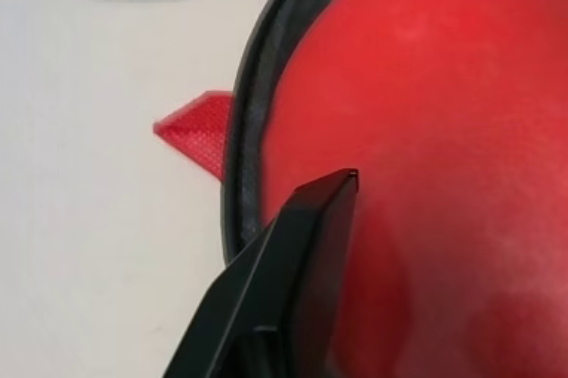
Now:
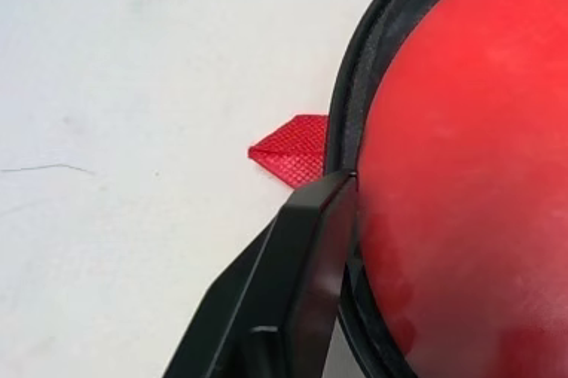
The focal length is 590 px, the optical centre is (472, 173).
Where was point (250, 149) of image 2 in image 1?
[155, 125]
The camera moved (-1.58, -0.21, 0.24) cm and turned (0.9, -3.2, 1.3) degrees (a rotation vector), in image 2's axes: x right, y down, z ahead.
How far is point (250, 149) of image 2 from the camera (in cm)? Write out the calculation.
Match in image 1: (155, 125)
Lens distortion: small
With the camera's turn undone = (155, 125) rotated by (-0.9, 3.2, -1.3) degrees = (196, 142)
Disparity in x = 196 - 250 = -54 px
Pixels from centre = 196 - 472 = -276 px
Depth = (focal length * move right - pixels from centre * move ahead) / disparity = (590 * (-1.58) - (-276) * 0.24) / (-54) = (-932.2 - (-66.24)) / (-54) = -865.96 / (-54) = 16.0 cm
